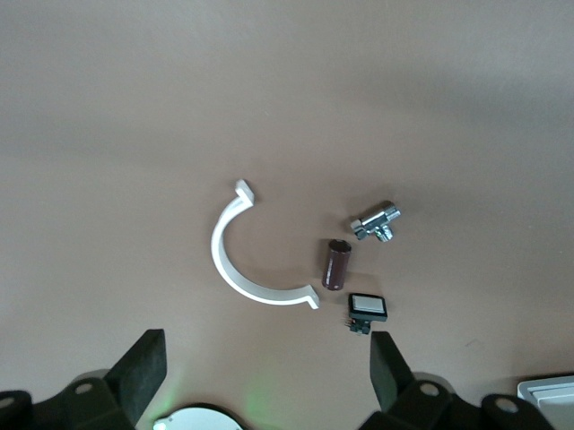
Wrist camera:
Work out how far the spot at x=152, y=391 is from the brown cylinder at x=338, y=263. I need it in mm.
Roughly 322 millimeters in a straight line.

What's the range from the camera to the brown cylinder at x=338, y=263, in mm?
434 millimeters.

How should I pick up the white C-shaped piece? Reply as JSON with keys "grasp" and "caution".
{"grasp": "pinch across the thin band near the middle of the curve", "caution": "use light force and don't squeeze the two ends together"}

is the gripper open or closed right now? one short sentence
The gripper is open, with a wide gap between its black fingers.

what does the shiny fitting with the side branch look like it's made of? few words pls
Metal, with a chrome-like finish

Report the depth value at the small white-capped switch at x=367, y=309. I need it in mm.
It's about 461 millimeters away.

I'm trying to tell which is farther from the camera, the spot at x=36, y=346 or the chrome fitting at x=377, y=221.
The spot at x=36, y=346 is the more distant one.

